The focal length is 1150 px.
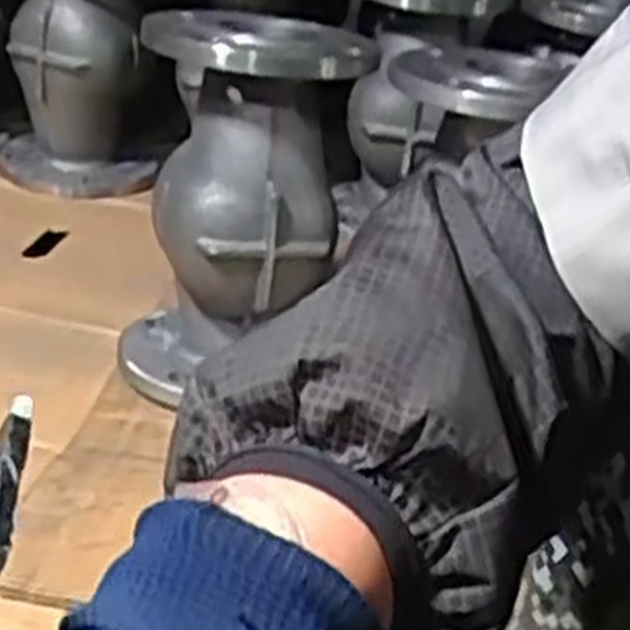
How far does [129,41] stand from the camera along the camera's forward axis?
1.262 metres

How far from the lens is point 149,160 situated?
137.5 centimetres

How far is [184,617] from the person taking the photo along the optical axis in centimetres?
23.3

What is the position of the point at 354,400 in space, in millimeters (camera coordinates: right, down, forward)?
(9, 19, 258)

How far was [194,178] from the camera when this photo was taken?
84.0 centimetres

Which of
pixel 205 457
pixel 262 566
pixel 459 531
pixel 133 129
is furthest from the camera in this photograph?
pixel 133 129

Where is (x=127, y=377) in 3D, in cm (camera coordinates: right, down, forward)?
(-14.6, 4.8, 90.9)

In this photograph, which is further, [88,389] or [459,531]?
[88,389]

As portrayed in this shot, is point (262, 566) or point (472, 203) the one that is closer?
point (262, 566)

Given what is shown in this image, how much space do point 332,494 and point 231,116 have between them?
59.2cm

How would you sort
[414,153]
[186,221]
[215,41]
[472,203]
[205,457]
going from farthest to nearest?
[414,153], [186,221], [215,41], [472,203], [205,457]

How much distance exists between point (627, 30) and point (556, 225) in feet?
0.223

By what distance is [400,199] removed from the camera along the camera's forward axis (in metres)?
0.318

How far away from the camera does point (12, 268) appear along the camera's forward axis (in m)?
1.100

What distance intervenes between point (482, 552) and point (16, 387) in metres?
0.707

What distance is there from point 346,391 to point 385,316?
2.4cm

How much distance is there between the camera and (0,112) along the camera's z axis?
4.634 ft

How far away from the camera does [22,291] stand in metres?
1.062

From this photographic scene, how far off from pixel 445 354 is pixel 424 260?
0.033 metres

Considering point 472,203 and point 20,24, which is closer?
point 472,203

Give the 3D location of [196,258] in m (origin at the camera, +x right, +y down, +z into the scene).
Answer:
(-0.088, -0.042, 0.858)

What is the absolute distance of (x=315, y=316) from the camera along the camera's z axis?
27.1cm

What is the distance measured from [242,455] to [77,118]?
3.347 feet
